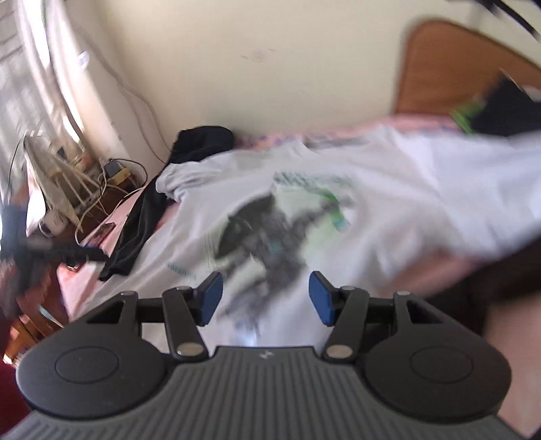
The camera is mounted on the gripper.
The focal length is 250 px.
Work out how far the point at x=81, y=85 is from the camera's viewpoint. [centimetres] 73.5 centimetres, roughly.
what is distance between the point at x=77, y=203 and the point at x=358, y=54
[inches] Around 39.3 inches, point to point.
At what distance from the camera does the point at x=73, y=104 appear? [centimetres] Somewhere near 83.9 centimetres.
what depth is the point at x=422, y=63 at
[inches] Maybe 12.0 inches.
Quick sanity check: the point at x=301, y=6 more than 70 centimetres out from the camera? No.
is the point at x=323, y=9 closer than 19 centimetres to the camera No.
